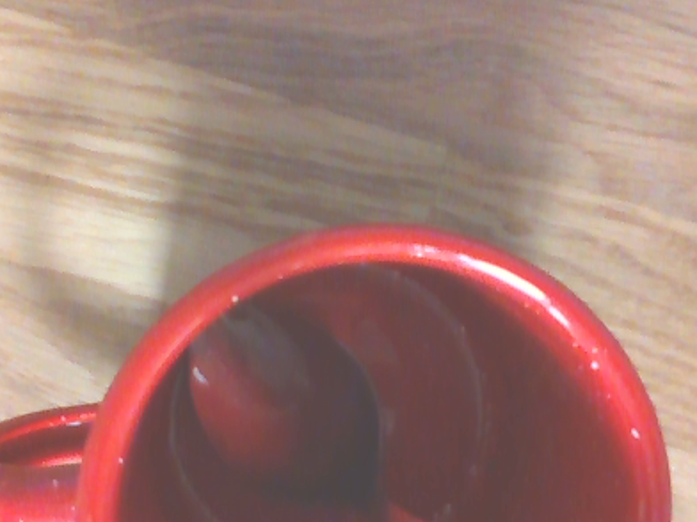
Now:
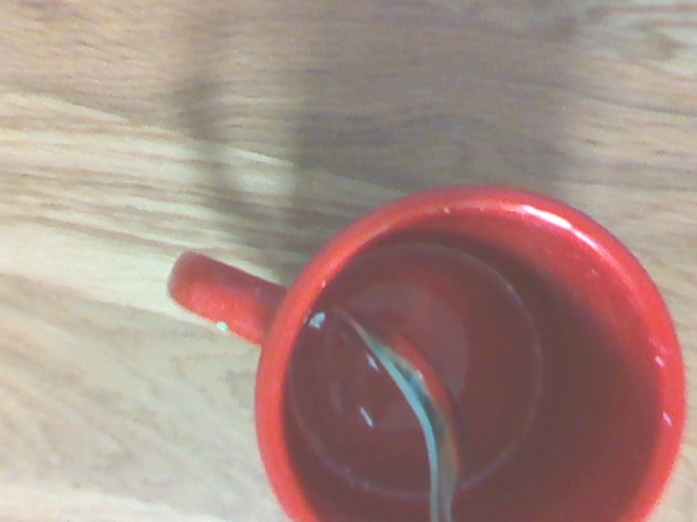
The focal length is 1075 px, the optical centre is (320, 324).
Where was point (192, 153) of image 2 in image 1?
[153, 78]
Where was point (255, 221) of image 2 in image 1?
[231, 169]
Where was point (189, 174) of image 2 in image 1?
[148, 106]
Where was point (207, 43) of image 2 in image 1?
out of view
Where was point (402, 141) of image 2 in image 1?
[423, 74]
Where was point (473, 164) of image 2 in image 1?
[512, 107]
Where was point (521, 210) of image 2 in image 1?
moved
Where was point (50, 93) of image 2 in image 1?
out of view
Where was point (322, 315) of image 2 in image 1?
moved
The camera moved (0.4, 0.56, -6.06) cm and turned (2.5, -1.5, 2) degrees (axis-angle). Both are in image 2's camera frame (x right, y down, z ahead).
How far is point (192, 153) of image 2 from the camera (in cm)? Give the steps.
Match in image 1: (153, 78)
Lens distortion: small
Without the rotation = (153, 78) rotated by (-2.5, 1.5, -2) degrees = (176, 133)
Disparity in y = 133 − 153 = -20 px
Pixels from centre = 133 − 324 = -191 px
Depth = (focal length × move down − pixels from centre × move ahead) / disparity = (1075 × 0.56 − (-191) × (-6.06)) / (-20) = (602 − 1157.46) / (-20) = -555.46 / (-20) = 27.8 cm
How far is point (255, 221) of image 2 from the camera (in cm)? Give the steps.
Match in image 1: (231, 169)
Lens distortion: small
Without the rotation = (231, 169) rotated by (-2.5, 1.5, -2) degrees = (255, 220)
Disparity in y = 220 − 221 = -1 px, too small to triangulate
Depth by eye ≈ 28.7 cm
